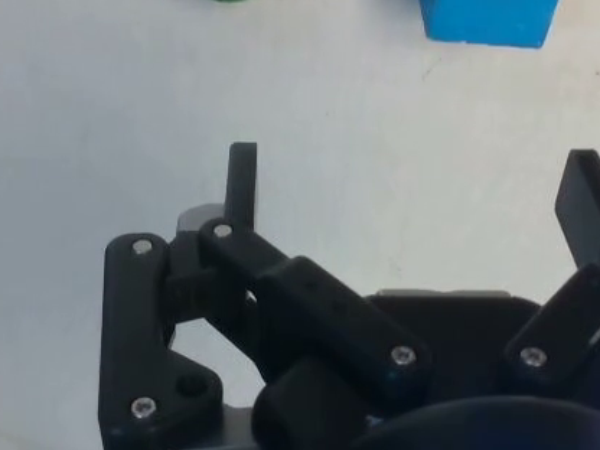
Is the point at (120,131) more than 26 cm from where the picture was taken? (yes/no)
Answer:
Yes.
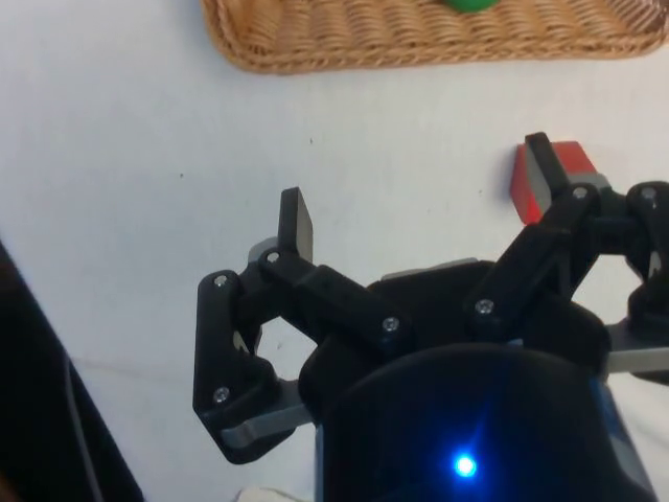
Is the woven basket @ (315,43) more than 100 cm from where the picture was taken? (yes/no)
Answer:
No.
